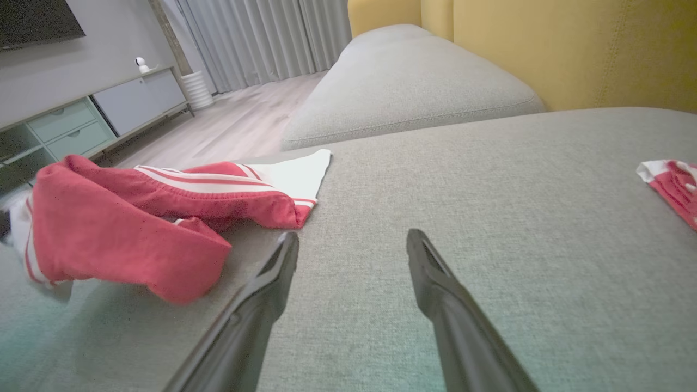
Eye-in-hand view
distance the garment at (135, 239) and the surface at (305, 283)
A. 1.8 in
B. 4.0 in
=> B
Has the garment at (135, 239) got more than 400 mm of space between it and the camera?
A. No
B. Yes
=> A
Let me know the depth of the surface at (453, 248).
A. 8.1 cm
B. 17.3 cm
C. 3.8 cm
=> B
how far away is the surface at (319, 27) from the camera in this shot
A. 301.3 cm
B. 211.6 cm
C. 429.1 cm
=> A
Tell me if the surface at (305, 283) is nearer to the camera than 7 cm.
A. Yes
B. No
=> B
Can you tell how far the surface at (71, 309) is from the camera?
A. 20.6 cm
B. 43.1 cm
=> A
